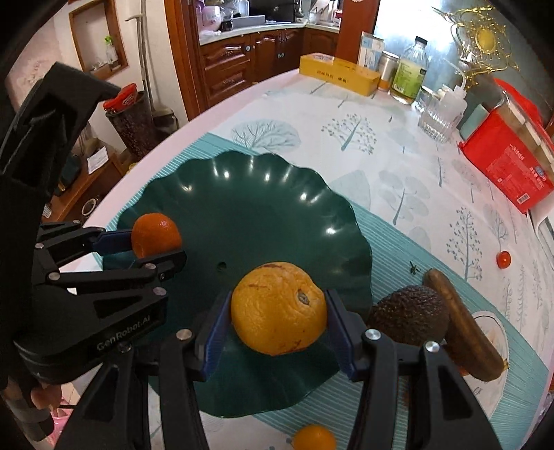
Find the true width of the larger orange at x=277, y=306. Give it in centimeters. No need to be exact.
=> 5 cm wide.
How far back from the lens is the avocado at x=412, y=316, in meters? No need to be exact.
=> Looks like 0.12 m.
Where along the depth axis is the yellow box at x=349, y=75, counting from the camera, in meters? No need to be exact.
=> The depth is 0.35 m.
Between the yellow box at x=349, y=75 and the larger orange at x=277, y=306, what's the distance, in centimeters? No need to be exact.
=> The distance is about 49 cm.
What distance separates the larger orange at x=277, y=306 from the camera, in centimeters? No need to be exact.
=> The depth is 9 cm.
